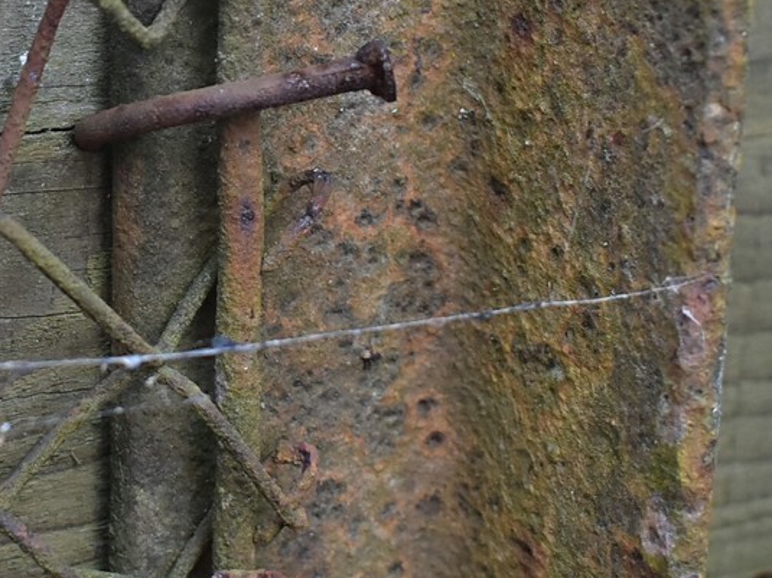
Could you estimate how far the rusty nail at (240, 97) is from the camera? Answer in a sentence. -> That's 20.7 cm.
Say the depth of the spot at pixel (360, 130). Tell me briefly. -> 22.6 cm from the camera.
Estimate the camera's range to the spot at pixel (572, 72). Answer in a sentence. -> I'd say 21.5 cm.
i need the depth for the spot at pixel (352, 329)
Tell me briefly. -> 22.9 cm from the camera.
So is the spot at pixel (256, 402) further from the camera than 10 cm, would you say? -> Yes.
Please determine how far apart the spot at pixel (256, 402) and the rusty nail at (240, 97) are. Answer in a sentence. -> The distance is about 4.2 cm.
